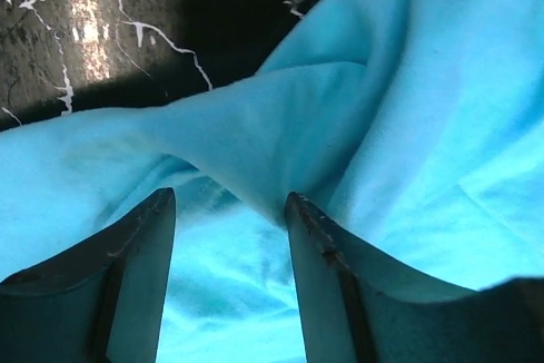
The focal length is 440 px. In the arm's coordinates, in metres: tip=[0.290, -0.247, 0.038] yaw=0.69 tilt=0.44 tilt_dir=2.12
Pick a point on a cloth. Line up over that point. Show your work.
Cloth: pixel (421, 106)
Going straight down, the gripper lands at: (230, 197)
Gap right in the picture: about 0.059 m
Gap up in the picture: about 0.035 m
Picture right, in the arm's axes = (cos(yaw), sin(yaw)) = (cos(0.69), sin(0.69)) = (0.771, 0.637)
Picture up, in the arm's axes = (-sin(yaw), cos(yaw)) = (-0.637, 0.771)
Move = gap right * picture right + gap up * picture up = 0.059 * (0.771, 0.637) + 0.035 * (-0.637, 0.771) = (0.023, 0.065) m
New position = tip + move = (0.290, -0.247) + (0.023, 0.065) = (0.313, -0.182) m
Length of the move = sqrt(0.023^2 + 0.065^2) = 0.069 m
Lined up already (within 0.02 m)? 0.069 >= 0.02, so no
